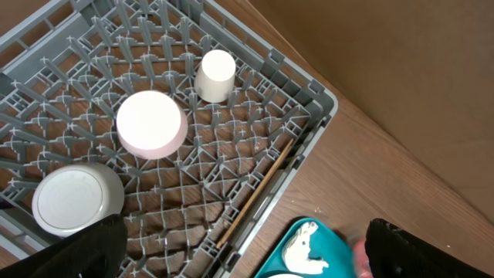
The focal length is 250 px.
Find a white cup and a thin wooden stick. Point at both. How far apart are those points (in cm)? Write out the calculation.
White cup: at (214, 77), depth ≈ 41.7 cm
Thin wooden stick: at (265, 181), depth ≈ 48.6 cm
Offset across the image ≈ 20.5 cm
Depth offset = 48.6 − 41.7 = 6.9 cm
Straight-line distance = √(offset across the image² + depth offset²) = √(20.5² + 6.9²) = 21.6 cm
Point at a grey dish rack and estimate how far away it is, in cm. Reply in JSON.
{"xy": [126, 47], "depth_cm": 47.9}
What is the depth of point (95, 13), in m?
0.48
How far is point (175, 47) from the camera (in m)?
0.53
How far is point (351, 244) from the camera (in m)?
0.52
